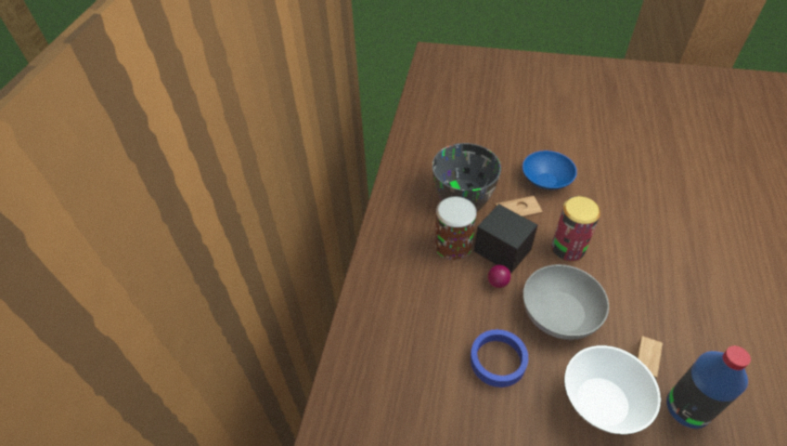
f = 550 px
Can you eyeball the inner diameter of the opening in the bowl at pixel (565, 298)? About 142 millimeters
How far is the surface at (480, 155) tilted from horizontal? About 83 deg
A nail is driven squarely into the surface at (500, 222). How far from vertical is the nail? About 0 deg
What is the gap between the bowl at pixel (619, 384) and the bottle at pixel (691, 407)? About 33 millimeters
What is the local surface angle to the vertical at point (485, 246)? About 0 deg
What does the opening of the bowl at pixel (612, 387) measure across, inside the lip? About 135 millimeters
